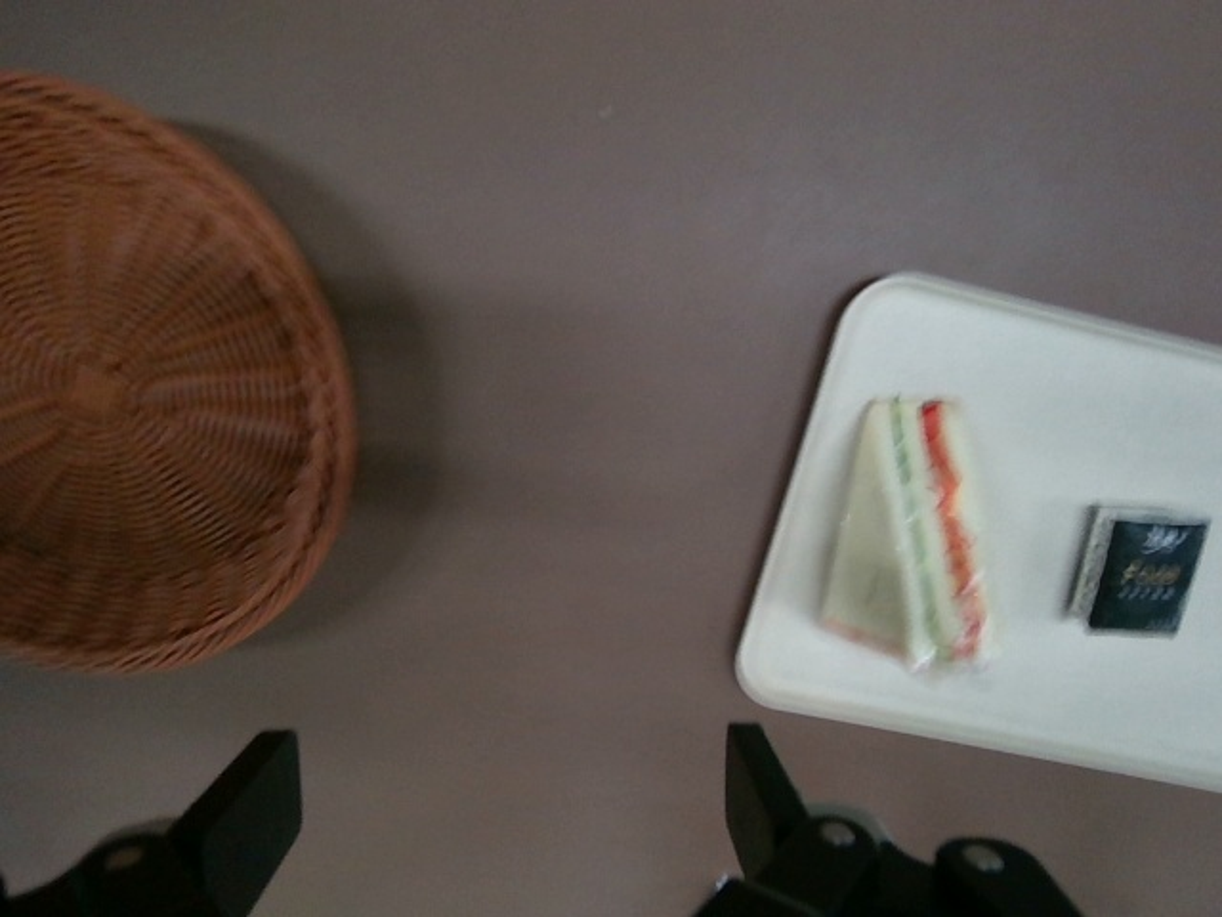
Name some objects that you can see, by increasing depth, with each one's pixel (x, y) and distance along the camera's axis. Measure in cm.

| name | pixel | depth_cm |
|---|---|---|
| wrapped sandwich | [907, 581] | 36.2 |
| brown wicker basket | [178, 411] | 39.6 |
| small black packet | [1137, 568] | 41.0 |
| white tray | [1066, 411] | 41.3 |

